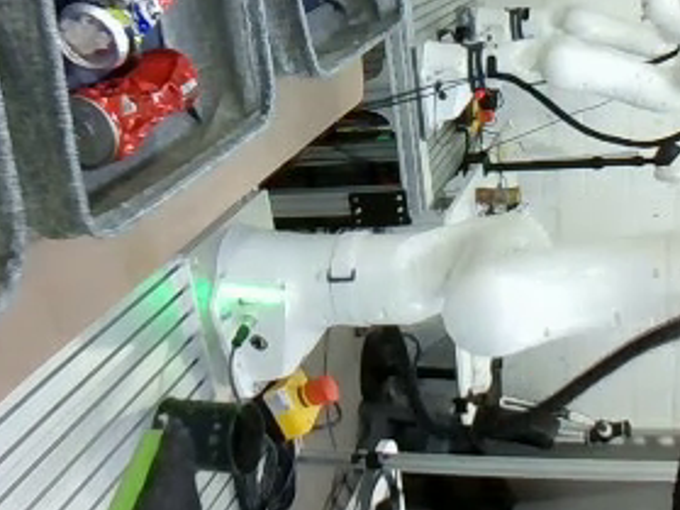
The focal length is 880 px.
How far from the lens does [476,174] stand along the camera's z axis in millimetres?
2657

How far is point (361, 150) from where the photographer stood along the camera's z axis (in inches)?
96.94

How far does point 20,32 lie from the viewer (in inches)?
16.73

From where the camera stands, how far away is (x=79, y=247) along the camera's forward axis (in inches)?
23.17

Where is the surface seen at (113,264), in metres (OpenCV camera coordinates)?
(-0.165, 0.008, 0.628)

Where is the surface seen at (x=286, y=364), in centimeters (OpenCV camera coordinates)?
(-6.8, 13.7, 110.0)

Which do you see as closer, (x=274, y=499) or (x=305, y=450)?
(x=274, y=499)

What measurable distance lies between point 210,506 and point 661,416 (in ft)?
11.94

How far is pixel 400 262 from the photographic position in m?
1.01

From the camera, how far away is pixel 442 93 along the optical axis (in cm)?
216.9

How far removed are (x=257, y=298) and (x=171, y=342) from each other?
11.8 cm

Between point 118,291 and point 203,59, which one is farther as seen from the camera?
point 203,59

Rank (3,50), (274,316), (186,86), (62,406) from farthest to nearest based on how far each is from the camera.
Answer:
(274,316)
(62,406)
(186,86)
(3,50)

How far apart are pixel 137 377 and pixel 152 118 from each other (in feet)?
1.33

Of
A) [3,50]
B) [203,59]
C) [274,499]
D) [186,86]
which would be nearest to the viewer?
[3,50]

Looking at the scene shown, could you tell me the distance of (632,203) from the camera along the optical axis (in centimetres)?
388.9

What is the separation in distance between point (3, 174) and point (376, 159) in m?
2.01

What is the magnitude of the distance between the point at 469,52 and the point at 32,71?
182.6cm

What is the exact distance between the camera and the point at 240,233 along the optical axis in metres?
1.09

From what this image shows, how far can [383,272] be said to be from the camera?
1004 mm

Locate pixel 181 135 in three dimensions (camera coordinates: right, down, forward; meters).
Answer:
(-0.126, -0.094, 0.691)

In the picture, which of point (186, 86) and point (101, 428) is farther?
point (101, 428)

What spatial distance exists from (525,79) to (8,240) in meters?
1.96
